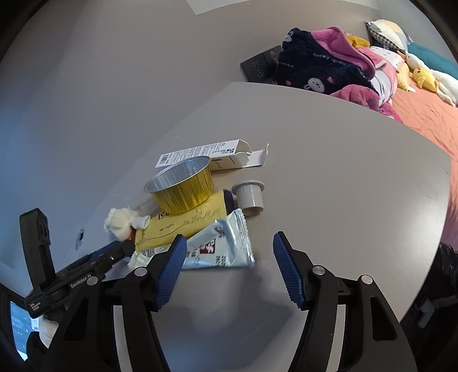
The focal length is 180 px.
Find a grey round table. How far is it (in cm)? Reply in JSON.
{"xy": [343, 200], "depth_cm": 13.6}
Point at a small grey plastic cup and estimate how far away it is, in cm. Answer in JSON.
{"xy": [249, 195], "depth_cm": 15.7}
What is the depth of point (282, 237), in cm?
10.4
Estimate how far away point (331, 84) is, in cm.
29.0
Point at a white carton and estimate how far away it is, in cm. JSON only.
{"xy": [223, 149], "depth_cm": 20.3}
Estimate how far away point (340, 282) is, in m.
0.069
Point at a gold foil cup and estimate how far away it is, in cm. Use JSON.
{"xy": [183, 186], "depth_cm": 16.8}
